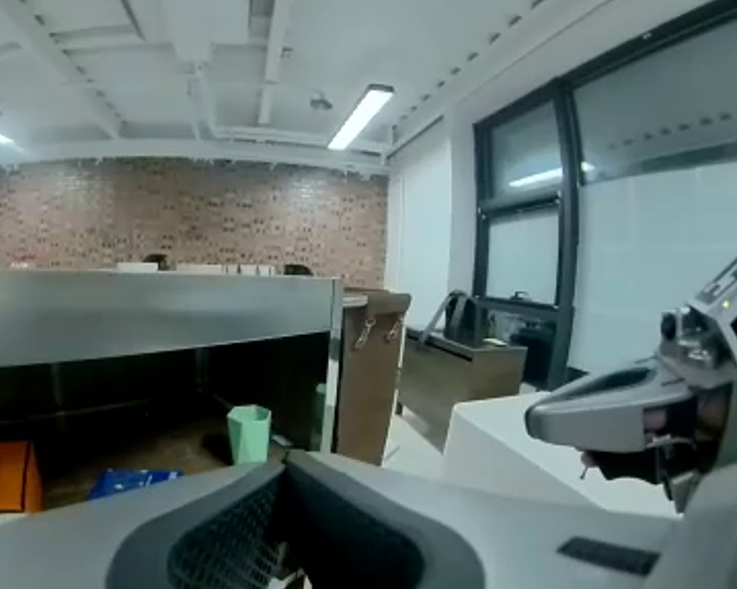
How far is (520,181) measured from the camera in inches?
106.74

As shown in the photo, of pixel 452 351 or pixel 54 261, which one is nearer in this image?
pixel 452 351

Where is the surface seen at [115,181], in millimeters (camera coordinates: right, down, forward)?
(-2870, -1415, 2752)

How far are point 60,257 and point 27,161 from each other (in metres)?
1.399

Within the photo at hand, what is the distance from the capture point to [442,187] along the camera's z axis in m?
3.170

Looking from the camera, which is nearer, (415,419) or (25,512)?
(25,512)

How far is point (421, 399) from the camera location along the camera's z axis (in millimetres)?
2273

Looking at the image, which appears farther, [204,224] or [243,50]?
[204,224]

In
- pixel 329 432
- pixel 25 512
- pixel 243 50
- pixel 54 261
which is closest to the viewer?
pixel 25 512

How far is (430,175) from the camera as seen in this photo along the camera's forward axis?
132.75 inches

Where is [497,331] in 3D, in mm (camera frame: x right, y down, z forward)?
(979, 268, 2365)

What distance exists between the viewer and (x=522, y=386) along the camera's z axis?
2.424m

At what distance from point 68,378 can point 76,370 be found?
2.6 centimetres

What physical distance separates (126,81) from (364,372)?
332.4 cm

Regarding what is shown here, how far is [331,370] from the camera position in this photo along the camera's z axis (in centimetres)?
47.1

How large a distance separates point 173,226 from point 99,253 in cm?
96.4

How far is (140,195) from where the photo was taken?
290.3 centimetres

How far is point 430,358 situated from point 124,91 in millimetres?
3677

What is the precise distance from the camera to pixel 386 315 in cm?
65.4

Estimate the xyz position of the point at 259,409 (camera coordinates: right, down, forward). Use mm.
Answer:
(-167, 185, 453)

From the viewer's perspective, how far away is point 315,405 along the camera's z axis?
482 millimetres

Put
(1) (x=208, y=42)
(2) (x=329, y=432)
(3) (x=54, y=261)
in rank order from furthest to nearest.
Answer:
(3) (x=54, y=261) → (1) (x=208, y=42) → (2) (x=329, y=432)

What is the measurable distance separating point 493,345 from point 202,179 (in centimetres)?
345.6
